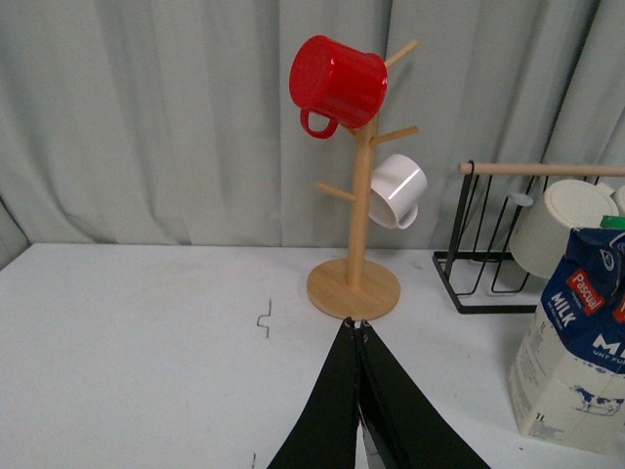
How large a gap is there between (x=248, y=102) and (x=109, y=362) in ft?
1.108

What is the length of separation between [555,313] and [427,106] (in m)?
0.282

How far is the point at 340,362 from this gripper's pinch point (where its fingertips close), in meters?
0.022

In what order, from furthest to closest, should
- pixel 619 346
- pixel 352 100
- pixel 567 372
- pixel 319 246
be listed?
pixel 319 246 → pixel 352 100 → pixel 567 372 → pixel 619 346

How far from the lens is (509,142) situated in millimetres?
511

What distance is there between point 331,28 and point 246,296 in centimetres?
34.1

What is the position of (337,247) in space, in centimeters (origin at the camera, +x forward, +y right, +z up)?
(63.0, 4.0, -1.2)

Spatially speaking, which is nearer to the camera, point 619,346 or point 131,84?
point 619,346

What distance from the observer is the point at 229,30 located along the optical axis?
431 mm

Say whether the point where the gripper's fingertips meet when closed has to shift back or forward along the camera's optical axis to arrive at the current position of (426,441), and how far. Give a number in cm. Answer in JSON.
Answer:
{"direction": "back", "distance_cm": 3.9}

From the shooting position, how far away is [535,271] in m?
0.469

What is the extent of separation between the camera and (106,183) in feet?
1.758

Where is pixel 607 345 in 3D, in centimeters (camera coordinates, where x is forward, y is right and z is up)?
(26.9, 20.6, -7.3)

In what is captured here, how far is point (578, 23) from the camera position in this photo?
1.464 ft

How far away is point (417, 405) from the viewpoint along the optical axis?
2.75 inches

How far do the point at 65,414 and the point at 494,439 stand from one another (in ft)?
1.307

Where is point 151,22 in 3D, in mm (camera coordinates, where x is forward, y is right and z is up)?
(426, -177, 240)

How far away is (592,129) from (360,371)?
1.885 ft

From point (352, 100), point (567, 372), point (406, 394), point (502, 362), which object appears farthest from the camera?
point (502, 362)

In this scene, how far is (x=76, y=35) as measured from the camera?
0.425m

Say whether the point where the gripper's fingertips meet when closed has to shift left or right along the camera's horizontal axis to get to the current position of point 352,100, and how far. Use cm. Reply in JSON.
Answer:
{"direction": "right", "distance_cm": 2.7}

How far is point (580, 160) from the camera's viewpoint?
0.523m

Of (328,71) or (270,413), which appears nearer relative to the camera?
(328,71)

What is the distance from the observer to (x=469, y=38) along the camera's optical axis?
0.437 m

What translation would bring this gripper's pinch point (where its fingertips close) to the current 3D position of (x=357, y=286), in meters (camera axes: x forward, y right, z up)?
(0.417, 0.052, -0.040)

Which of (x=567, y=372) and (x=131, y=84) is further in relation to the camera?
(x=131, y=84)

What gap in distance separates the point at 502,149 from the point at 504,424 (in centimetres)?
33.9
